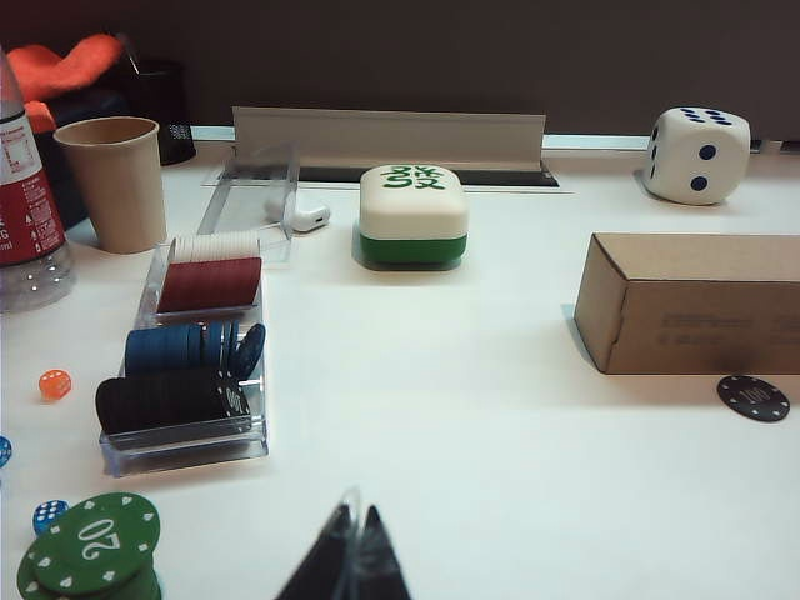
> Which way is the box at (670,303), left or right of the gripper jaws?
Right
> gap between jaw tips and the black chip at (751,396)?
32.3 centimetres
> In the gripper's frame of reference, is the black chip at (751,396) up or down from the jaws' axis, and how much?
Down 13.4 centimetres
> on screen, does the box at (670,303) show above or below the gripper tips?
Above
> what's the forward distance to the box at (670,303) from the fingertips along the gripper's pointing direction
22.4 centimetres
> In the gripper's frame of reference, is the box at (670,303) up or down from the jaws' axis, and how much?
Down 8.1 centimetres
